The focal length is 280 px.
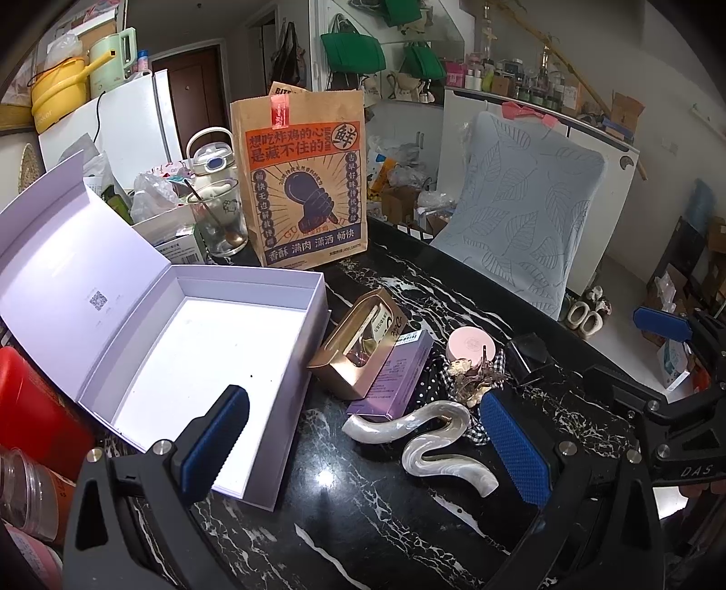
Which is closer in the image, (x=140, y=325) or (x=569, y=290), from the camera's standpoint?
(x=140, y=325)

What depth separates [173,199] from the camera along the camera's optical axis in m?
0.377

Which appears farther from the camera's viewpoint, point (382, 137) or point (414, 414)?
point (382, 137)

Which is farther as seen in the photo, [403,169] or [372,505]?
[403,169]

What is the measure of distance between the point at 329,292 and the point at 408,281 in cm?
10.4

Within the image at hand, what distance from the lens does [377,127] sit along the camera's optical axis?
1940 millimetres

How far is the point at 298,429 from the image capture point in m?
0.224

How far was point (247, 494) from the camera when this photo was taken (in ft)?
0.449

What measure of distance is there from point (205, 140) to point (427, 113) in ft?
9.021

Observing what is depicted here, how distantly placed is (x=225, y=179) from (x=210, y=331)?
11.36 inches

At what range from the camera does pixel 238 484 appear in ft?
0.594

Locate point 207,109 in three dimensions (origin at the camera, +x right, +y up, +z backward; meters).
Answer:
(-1.997, 2.552, -2.501)

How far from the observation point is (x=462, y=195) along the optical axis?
799 millimetres

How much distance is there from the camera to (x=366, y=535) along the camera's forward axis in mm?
158

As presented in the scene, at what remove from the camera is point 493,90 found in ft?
3.526

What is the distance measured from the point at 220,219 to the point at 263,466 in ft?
1.342

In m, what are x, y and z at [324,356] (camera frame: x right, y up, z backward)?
(-0.031, -0.040, -0.223)

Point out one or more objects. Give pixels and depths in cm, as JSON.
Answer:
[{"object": "pink round compact", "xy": [470, 343], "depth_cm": 26.0}, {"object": "brown paper bag", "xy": [304, 182], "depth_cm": 30.1}, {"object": "purple carton", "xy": [395, 372], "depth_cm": 22.2}, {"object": "gold windowed box", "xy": [359, 350], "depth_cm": 23.0}, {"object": "open lilac gift box", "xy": [191, 345], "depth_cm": 28.2}, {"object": "black heart case", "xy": [529, 352], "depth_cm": 23.5}]
